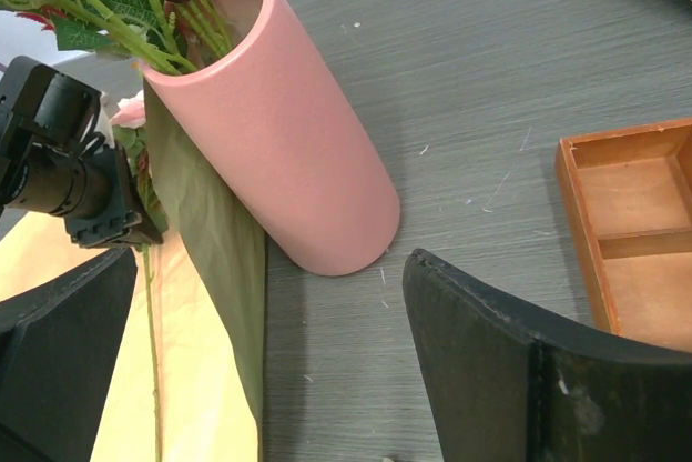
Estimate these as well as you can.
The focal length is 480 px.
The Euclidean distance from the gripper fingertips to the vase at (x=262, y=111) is 13.6 cm.
